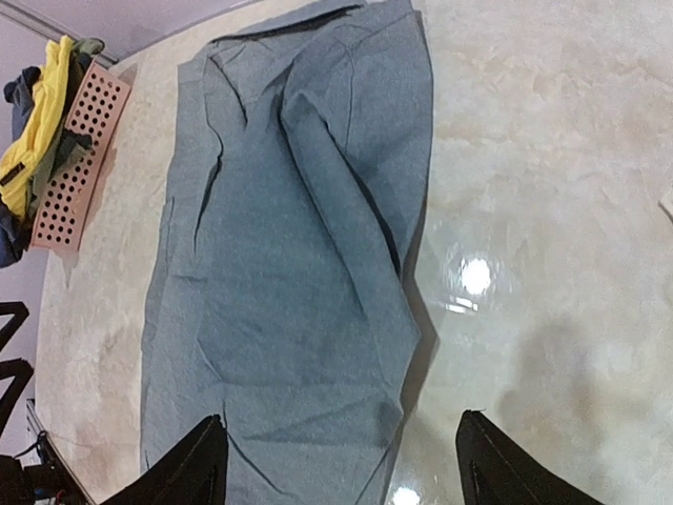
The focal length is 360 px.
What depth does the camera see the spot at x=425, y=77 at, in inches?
9.0 in.
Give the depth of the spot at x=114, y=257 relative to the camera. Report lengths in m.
Looks like 0.382 m.
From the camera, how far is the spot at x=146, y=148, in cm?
That's 38.9 cm.
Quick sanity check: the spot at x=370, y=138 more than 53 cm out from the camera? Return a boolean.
false
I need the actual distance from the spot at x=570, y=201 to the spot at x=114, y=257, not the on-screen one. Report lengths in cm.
roughly 45.9 cm
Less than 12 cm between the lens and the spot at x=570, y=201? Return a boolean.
false
